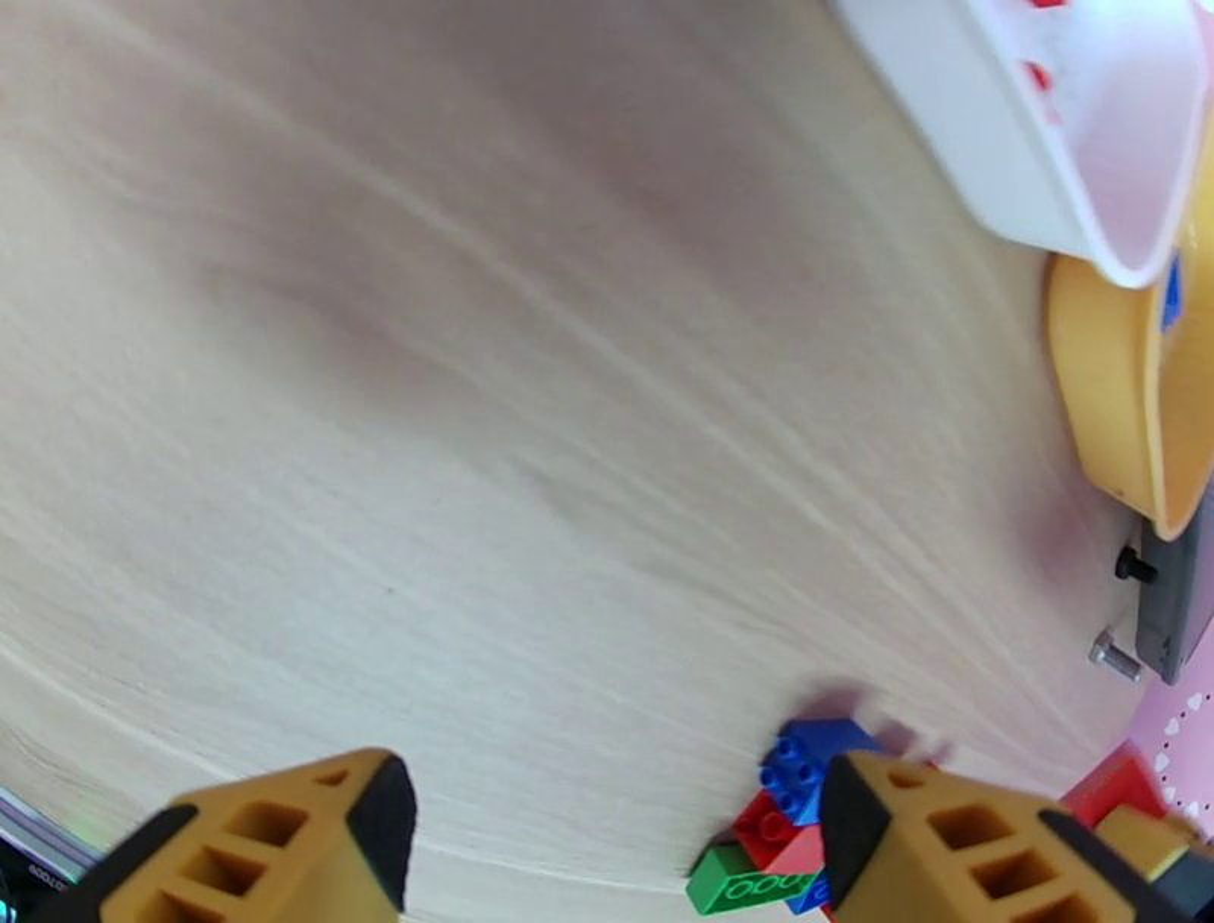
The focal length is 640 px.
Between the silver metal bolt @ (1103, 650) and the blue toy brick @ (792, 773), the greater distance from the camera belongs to the silver metal bolt.
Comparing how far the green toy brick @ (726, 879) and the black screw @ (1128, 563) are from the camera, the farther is the black screw.
